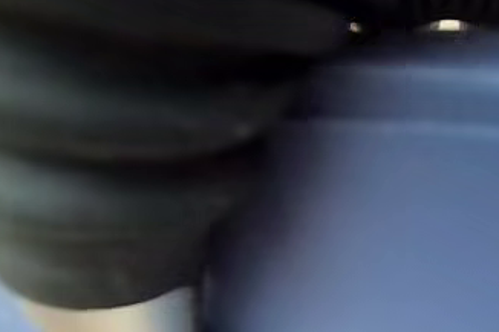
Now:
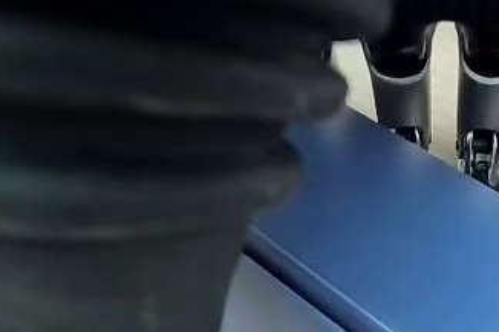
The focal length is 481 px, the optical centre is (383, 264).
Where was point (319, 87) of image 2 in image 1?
on the gripper
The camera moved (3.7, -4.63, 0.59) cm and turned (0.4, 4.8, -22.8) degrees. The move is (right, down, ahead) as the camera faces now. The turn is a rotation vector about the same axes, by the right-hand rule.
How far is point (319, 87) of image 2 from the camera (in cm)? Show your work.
Same point in image 1: it moves with the camera, so can't triangulate
Depth by eye: about 6.1 cm
